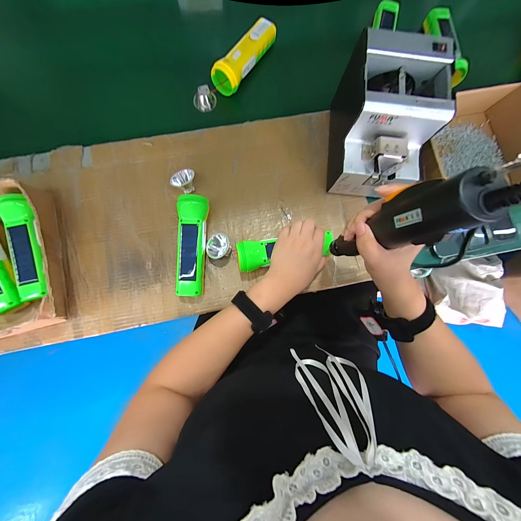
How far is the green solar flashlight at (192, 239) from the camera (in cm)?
39.5
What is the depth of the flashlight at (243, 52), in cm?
45.4
